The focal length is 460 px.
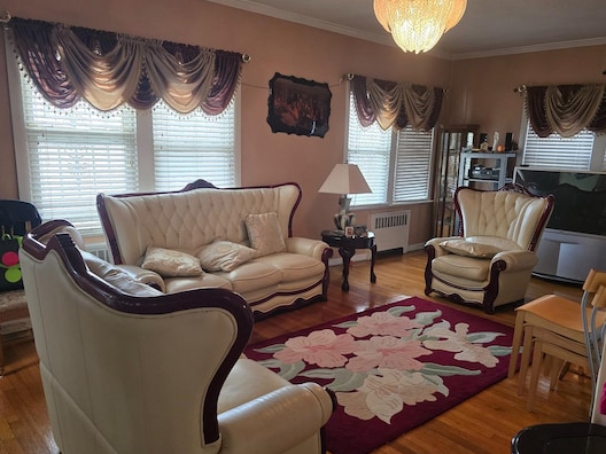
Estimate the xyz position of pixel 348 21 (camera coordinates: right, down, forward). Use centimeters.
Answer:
(49, -220, 506)

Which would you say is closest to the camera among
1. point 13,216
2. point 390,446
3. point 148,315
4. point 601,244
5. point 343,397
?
point 148,315

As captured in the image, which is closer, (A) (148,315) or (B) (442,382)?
(A) (148,315)

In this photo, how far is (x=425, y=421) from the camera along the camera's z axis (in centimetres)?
252

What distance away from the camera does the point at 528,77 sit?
6.04 metres

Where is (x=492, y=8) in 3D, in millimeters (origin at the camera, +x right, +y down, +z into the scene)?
(1775, -2038, 4423)

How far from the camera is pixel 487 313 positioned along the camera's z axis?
4.25 m

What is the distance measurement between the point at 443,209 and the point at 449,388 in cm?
422

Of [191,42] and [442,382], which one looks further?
[191,42]

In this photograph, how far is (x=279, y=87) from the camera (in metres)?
4.88

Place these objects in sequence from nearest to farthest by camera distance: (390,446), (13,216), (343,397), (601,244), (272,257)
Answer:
(390,446), (343,397), (13,216), (272,257), (601,244)

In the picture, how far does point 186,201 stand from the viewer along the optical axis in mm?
3950

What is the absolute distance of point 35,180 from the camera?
11.5 feet

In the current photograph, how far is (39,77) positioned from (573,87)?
5.59 meters

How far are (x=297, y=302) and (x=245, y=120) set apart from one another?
6.18 ft

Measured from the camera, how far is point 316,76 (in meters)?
5.19

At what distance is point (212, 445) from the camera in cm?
138

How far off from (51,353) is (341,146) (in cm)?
431

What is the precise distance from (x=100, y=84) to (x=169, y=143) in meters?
0.77

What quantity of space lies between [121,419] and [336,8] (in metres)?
4.29

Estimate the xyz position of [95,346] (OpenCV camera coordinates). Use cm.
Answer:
(-62, 36, 138)

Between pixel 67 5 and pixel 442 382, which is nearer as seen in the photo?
pixel 442 382

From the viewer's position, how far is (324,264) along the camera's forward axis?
14.2ft
